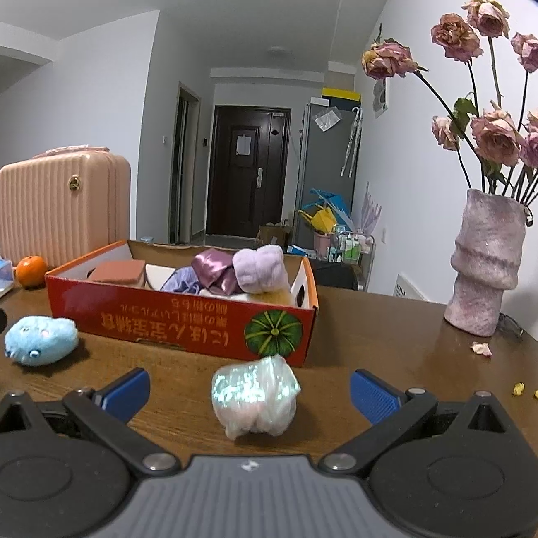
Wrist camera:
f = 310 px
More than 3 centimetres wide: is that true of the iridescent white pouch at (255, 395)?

yep

